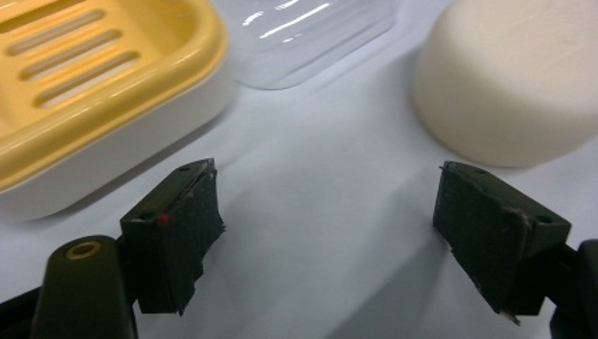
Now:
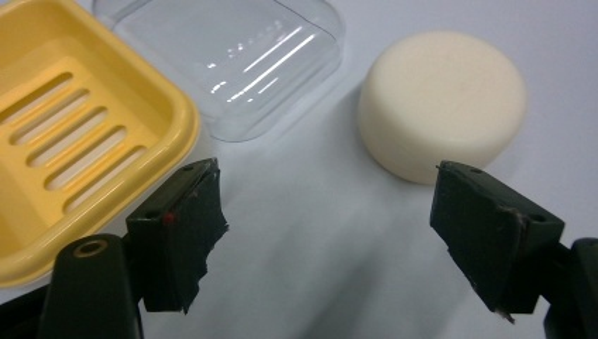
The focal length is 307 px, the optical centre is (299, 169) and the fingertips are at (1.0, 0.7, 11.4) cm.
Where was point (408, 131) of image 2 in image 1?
[488, 84]
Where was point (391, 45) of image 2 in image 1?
out of view
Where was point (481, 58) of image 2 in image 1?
[587, 12]
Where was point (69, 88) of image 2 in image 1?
[85, 6]
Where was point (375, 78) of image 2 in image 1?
[450, 19]
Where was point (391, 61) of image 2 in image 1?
[473, 3]
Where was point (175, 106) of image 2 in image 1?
[199, 20]
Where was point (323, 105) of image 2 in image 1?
[371, 63]
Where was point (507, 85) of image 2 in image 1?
out of view
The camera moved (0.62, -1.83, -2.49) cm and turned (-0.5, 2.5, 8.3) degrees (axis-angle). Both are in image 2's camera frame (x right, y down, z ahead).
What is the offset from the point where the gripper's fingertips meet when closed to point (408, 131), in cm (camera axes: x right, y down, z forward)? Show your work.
Match in image 1: (488, 84)
Lens distortion: small
Corrected for the turn = (488, 84) rotated by (0.5, -2.5, -8.3) degrees = (457, 58)
Shift in y = 58 - 131 = -73 px
Pixels from centre = 58 - 169 = -111 px
Depth = (focal length * move down - pixels from centre * move ahead) / shift = (307 * (-1.83) - (-111) * (-2.49)) / (-73) = (-561.81 - 276.39) / (-73) = -838.2 / (-73) = 11.5 cm
Right of the camera = (x - centre x) * depth / focal length = (408 - 299) * 11.5 / 307 = 4.1 cm
Down from the camera = (y - centre y) * depth / focal length = (131 - 169) * 11.5 / 307 = -1.4 cm
From the fingertips = (right, down, depth) - fingertips = (4.1, -1.4, 11.5) - (1.0, 0.7, 11.4) = (3.1, -2.1, 0.1) cm
Between the fingers? no
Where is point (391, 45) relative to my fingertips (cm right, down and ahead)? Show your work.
Match in image 1: out of view, so can't triangulate
Estimated depth ≈ 13.4 cm
Right of the camera = (x - centre x) * depth / focal length = (391 - 299) * 13.4 / 307 = 4.0 cm
Down from the camera = (y - centre y) * depth / focal length = (45 - 169) * 13.4 / 307 = -5.4 cm
From the fingertips = (right, down, depth) - fingertips = (4.0, -5.4, 13.4) - (1.0, 0.7, 11.4) = (3.0, -6.1, 2.0) cm
Between the fingers? no
